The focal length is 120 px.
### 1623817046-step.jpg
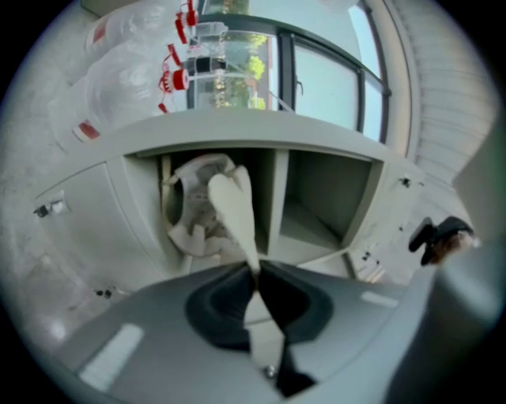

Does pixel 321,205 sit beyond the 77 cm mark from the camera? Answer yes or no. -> no
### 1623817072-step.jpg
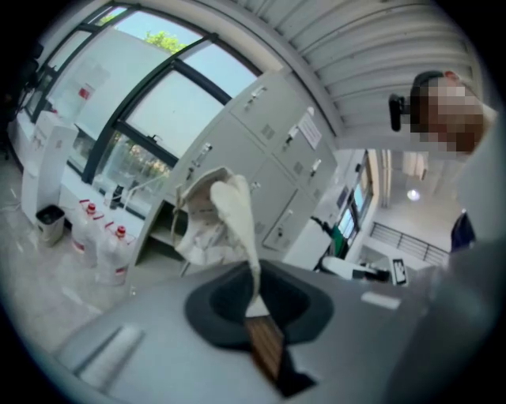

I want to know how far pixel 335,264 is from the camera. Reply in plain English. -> From where the picture was taken, pixel 335,264 is about 16.2 cm away.
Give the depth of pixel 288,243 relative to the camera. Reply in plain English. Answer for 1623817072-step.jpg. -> Relative to the camera, pixel 288,243 sits at a depth of 83.0 cm.
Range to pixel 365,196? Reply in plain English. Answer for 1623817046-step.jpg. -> From where the picture was taken, pixel 365,196 is about 21.9 cm away.
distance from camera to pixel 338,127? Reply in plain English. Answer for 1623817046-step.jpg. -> Pixel 338,127 lies at roughly 11.6 cm from the camera.
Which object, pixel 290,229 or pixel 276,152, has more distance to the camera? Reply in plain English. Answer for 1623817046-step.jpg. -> In terms of distance to the camera, between pixel 290,229 and pixel 276,152 the larger belongs to pixel 290,229.
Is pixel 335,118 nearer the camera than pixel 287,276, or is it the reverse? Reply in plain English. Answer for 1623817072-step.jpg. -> Pixel 335,118 and pixel 287,276 differ in depth, and the closer of them is pixel 287,276.
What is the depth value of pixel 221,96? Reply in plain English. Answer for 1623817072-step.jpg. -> The z-distance from the camera to pixel 221,96 is 97.1 cm.
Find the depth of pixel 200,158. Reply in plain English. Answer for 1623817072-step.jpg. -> The distance between the lens and pixel 200,158 is 46.1 cm.
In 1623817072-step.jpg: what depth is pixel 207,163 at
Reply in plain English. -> Pixel 207,163 sits 47.9 cm from the camera.
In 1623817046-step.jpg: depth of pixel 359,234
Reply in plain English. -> The depth of pixel 359,234 is 25.5 cm.
